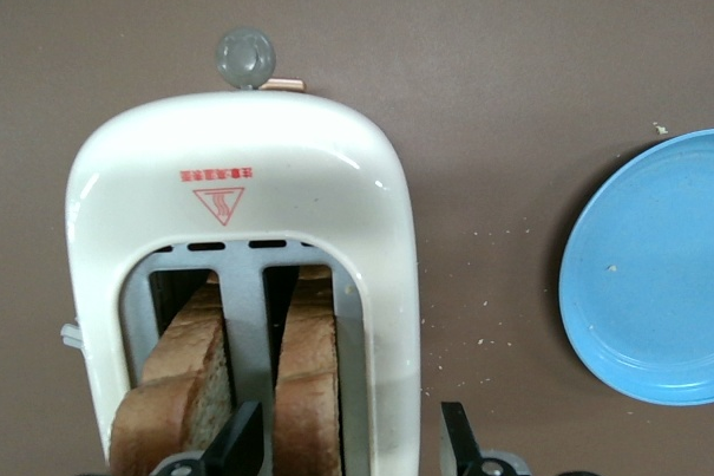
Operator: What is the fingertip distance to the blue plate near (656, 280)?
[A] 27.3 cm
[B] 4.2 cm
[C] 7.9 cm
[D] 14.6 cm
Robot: A
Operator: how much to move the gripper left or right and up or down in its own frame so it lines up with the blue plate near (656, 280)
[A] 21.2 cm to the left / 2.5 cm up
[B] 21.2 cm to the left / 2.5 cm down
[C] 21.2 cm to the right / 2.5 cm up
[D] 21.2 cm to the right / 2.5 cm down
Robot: C
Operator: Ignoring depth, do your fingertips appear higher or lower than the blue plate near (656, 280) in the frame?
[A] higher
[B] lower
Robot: B
